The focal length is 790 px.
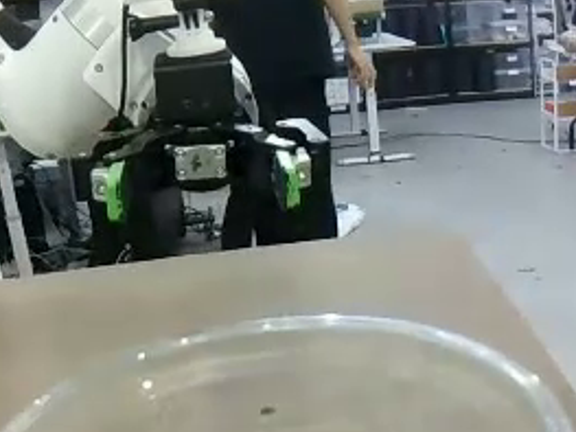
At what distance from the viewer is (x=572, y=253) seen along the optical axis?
10.079 ft

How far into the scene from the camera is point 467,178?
13.658 feet

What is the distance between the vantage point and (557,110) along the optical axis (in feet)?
15.296

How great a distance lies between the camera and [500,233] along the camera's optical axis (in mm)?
3344

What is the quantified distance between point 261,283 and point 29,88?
309mm

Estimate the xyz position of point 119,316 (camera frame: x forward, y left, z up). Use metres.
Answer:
(0.730, 0.160, -0.095)

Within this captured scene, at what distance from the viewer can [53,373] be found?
0.624m

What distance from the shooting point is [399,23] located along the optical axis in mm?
5718

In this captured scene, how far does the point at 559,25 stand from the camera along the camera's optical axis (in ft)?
17.639

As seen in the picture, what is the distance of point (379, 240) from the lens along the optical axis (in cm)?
86.4

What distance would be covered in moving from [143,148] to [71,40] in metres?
0.172

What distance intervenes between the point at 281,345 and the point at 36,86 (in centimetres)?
46.8

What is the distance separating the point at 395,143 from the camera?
4.991 meters

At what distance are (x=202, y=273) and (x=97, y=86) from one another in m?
0.322

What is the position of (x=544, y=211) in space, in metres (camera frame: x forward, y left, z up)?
(3.562, -1.205, 0.036)

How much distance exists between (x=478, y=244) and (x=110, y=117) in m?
2.822

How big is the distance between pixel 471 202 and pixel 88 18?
335.1 centimetres

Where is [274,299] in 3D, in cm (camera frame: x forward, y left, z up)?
(73.3, 1.2, -7.8)
